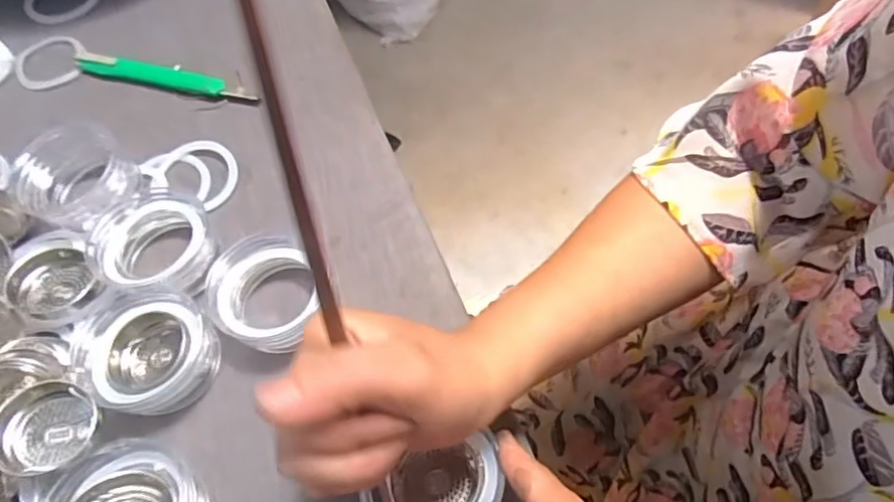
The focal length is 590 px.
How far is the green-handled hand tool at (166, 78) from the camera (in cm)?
44.3
